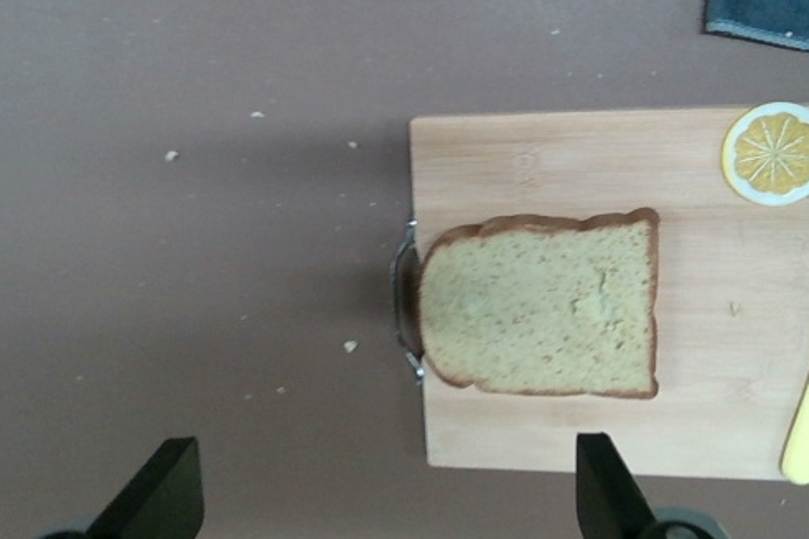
Prompt: To move the cutting board at (745, 267) closer to the middle of the picture, which way would it have to go, right or left?
Response: Left

Prompt: Between saying the slice at (536, 304) is on the photo's right and saying it is on the photo's left, which is the mistake, the first or the second?
Response: The second

